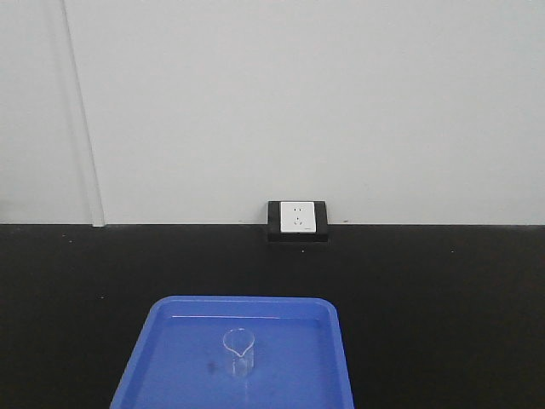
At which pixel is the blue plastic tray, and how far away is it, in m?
(183, 339), 0.725 m
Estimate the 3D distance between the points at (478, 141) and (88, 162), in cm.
94.7
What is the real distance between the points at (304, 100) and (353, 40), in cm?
16.4
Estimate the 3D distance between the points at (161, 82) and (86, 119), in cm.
20.2
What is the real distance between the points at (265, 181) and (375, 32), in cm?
42.0
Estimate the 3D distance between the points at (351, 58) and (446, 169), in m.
0.37
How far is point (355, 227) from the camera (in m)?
1.08
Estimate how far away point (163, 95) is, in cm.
96.0
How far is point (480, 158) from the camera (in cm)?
102.7
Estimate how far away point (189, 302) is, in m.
0.77
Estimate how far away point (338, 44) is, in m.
0.91
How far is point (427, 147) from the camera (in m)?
1.01
